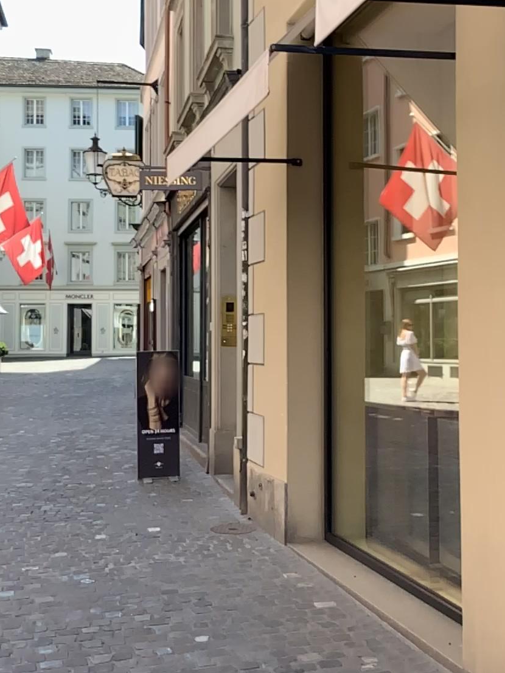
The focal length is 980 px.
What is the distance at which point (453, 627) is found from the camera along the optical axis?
424 cm

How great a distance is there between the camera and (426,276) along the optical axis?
4.20 metres

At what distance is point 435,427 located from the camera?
4.47m

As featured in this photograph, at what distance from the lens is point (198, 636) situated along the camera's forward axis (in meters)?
4.56

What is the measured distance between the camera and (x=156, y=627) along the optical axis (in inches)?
185

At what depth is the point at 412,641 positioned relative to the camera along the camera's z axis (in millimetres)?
4335

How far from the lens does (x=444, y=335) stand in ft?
13.5

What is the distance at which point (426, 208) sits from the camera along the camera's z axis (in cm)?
414

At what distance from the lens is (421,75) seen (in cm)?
417
